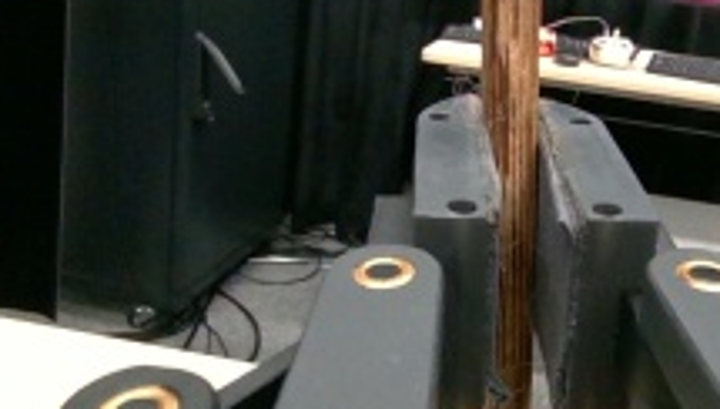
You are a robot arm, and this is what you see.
**depth check: pixel [199, 82] beyond pixel [333, 85]?**
No.

**Is the gap between the camera and pixel [259, 316] smaller than 0.8 m?**
No.

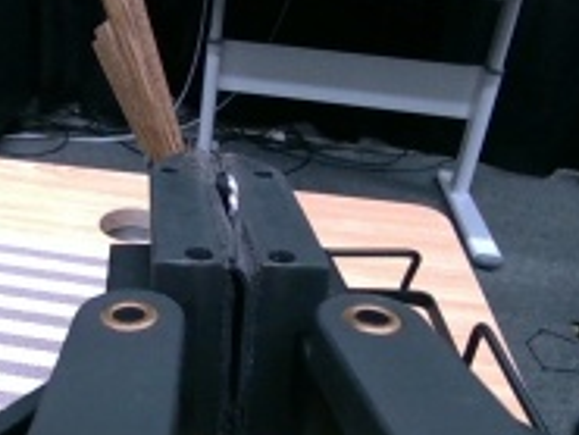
**depth check: pixel [142, 114] beyond pixel [458, 264]?**
No.

**Is the gap between the camera and pixel [477, 233] smaller than 3 m?**
Yes.

